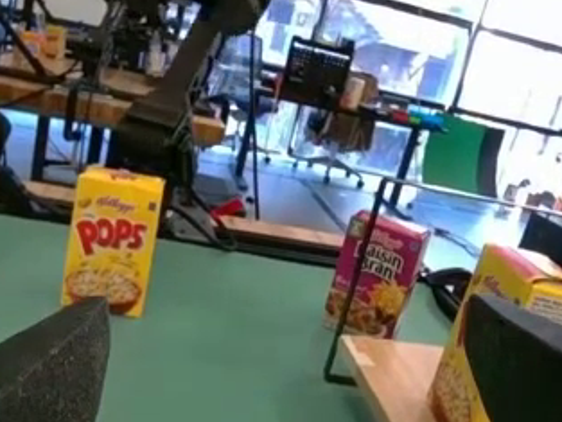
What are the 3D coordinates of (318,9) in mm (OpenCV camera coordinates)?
(248, -1359, 4012)

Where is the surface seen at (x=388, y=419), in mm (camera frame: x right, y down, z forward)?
(77, 150, 418)

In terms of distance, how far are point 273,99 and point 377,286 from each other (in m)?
3.127

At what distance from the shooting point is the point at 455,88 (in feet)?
14.076

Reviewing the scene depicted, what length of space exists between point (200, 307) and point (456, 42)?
4.054 m

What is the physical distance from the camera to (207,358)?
0.534 m

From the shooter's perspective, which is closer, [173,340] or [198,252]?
[173,340]

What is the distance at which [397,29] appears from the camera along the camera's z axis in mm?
4167

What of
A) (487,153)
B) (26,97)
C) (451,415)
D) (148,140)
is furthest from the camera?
(487,153)

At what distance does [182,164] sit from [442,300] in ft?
1.267

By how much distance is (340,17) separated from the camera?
4.083m

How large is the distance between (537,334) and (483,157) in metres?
4.295

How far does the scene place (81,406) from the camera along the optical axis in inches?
3.50

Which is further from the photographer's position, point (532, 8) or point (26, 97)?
point (532, 8)

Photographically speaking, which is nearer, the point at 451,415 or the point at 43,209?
the point at 451,415

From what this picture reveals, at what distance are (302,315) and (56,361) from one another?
596 mm

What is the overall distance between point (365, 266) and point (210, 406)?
0.227 metres

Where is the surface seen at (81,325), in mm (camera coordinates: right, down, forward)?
(-31, 18, 89)

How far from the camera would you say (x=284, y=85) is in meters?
3.641

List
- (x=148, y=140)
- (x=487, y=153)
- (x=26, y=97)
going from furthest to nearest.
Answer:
(x=487, y=153) > (x=26, y=97) > (x=148, y=140)

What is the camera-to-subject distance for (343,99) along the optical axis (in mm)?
3689

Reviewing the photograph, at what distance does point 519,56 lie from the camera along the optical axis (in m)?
4.263

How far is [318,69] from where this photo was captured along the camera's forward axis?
3.613 metres
